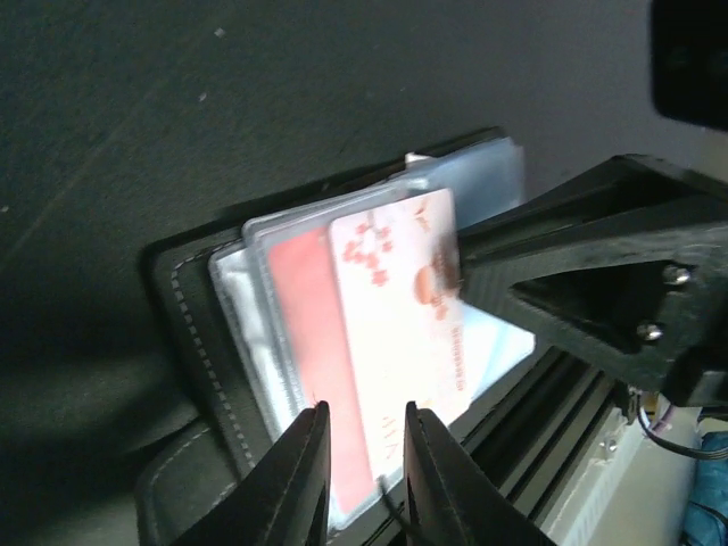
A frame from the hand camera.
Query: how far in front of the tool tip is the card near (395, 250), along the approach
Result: 5.3 cm.
